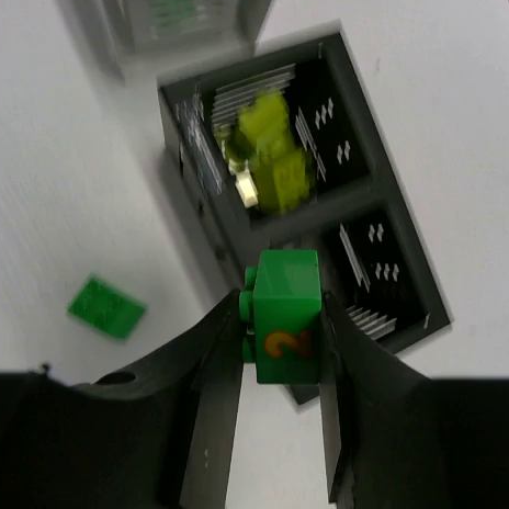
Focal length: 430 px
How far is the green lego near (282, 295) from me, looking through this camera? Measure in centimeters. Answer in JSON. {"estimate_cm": 12.0}
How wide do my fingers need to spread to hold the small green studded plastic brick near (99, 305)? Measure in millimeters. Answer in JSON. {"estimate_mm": 31}
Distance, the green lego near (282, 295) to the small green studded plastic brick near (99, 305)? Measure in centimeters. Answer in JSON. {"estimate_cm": 23.6}
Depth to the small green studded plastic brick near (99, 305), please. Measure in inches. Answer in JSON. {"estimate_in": 12.1}
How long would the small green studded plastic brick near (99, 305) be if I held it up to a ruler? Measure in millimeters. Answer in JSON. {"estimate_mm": 46}
